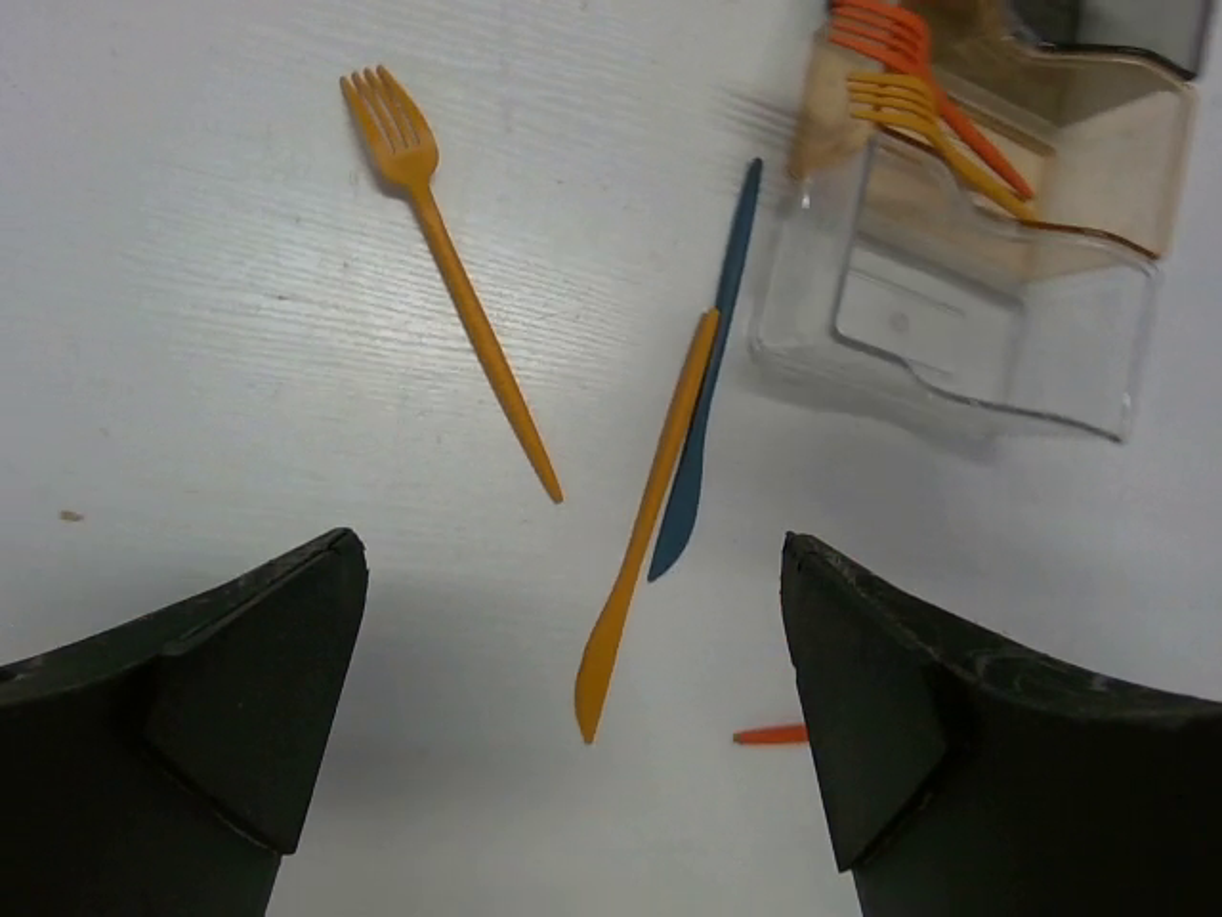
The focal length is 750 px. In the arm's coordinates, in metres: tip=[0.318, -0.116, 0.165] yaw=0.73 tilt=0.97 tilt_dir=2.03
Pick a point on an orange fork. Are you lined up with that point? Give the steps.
Orange fork: pixel (461, 287)
Going straight down, the gripper lands at: (444, 522)
Offset right in the picture ≈ 0.004 m
Offset up in the picture ≈ 0.090 m
Picture right, in the arm's axes = (cos(yaw), sin(yaw)) = (cos(0.73), sin(0.73)) = (0.745, 0.667)
Picture up, in the arm's axes = (-sin(yaw), cos(yaw)) = (-0.667, 0.745)
Move = offset right * picture right + offset up * picture up = 0.004 * (0.745, 0.667) + 0.090 * (-0.667, 0.745) = (-0.057, 0.070) m
Goal = tip + move = (0.318, -0.116) + (-0.057, 0.070) = (0.261, -0.046) m
Distance to move = sqrt((-0.057)^2 + 0.070^2) = 0.090 m
Lined up (within 0.02 m)? 0.090 >= 0.02, so no
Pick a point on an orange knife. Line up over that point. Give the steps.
Orange knife: pixel (650, 526)
Going straight down, the gripper lands at: (444, 522)
Offset right in the picture ≈ 0.085 m
Offset up in the picture ≈ -0.002 m
Picture right, in the arm's axes = (cos(yaw), sin(yaw)) = (cos(0.73), sin(0.73)) = (0.745, 0.667)
Picture up, in the arm's axes = (-sin(yaw), cos(yaw)) = (-0.667, 0.745)
Move = offset right * picture right + offset up * picture up = 0.085 * (0.745, 0.667) + (-0.002) * (-0.667, 0.745) = (0.065, 0.055) m
Goal = tip + move = (0.318, -0.116) + (0.065, 0.055) = (0.383, -0.061) m
Distance to move = sqrt(0.065^2 + 0.055^2) = 0.085 m
Lined up before moving (within 0.02 m)? 0.085 >= 0.02, so no
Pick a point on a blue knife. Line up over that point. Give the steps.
Blue knife: pixel (713, 386)
Going straight down, the gripper lands at: (444, 522)
Offset right in the picture ≈ 0.113 m
Offset up in the picture ≈ 0.057 m
Picture right, in the arm's axes = (cos(yaw), sin(yaw)) = (cos(0.73), sin(0.73)) = (0.745, 0.667)
Picture up, in the arm's axes = (-sin(yaw), cos(yaw)) = (-0.667, 0.745)
Move = offset right * picture right + offset up * picture up = 0.113 * (0.745, 0.667) + 0.057 * (-0.667, 0.745) = (0.046, 0.118) m
Goal = tip + move = (0.318, -0.116) + (0.046, 0.118) = (0.364, 0.002) m
Distance to move = sqrt(0.046^2 + 0.118^2) = 0.127 m
Lined up before moving (within 0.02 m)? 0.127 >= 0.02, so no
